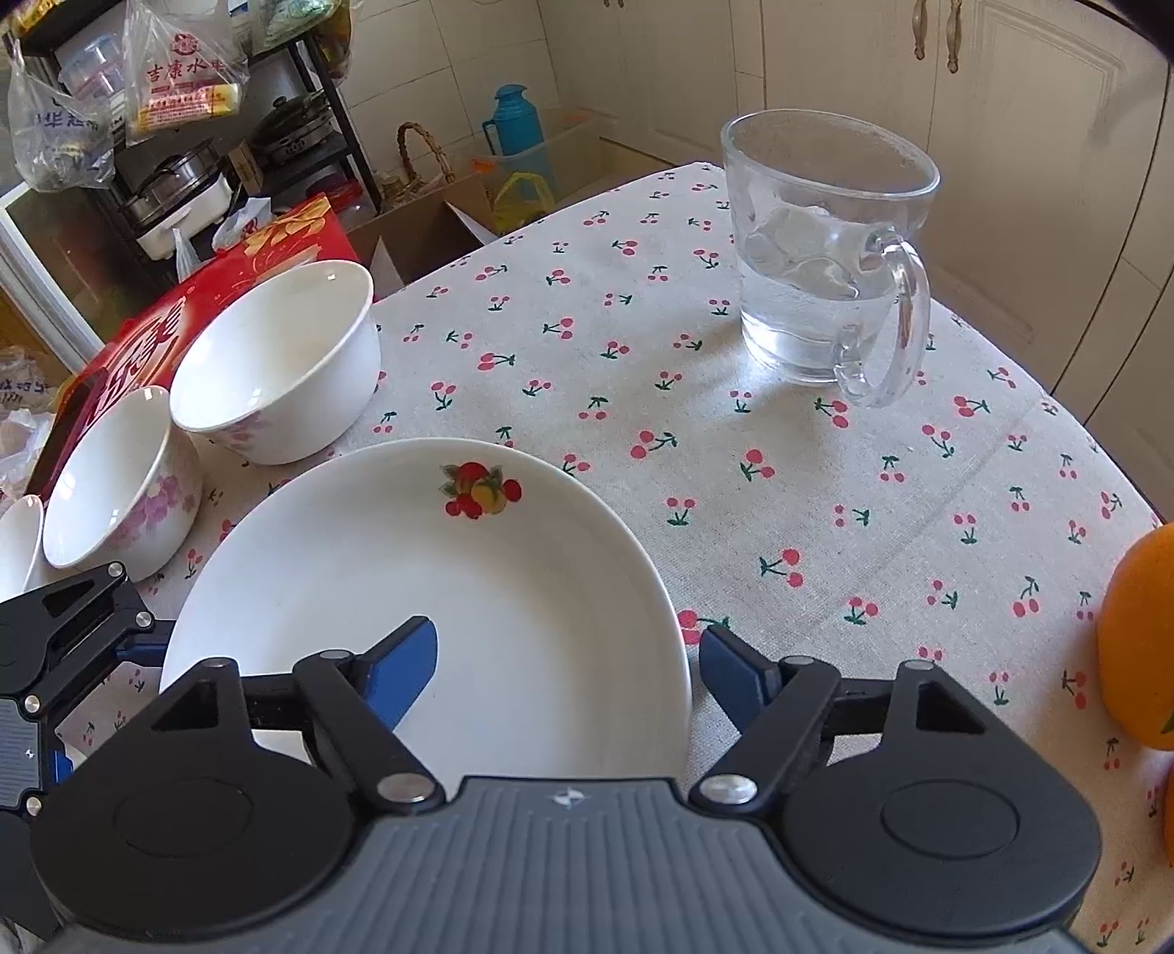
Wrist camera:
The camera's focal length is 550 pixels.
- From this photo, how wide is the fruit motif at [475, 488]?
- 1.8 centimeters
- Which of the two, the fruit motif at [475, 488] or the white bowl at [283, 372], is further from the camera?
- the white bowl
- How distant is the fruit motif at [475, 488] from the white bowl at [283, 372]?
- 15.9 centimeters
